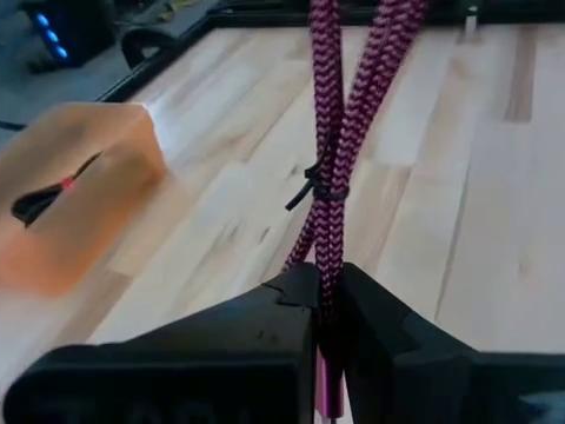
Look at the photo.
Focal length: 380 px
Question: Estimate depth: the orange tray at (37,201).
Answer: 0.357 metres

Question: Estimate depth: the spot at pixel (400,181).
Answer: 0.323 metres

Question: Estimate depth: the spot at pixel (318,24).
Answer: 0.086 metres

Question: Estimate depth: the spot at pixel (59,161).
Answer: 0.408 metres

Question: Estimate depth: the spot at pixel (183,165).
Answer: 0.401 metres

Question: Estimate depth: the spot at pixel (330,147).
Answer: 0.087 metres

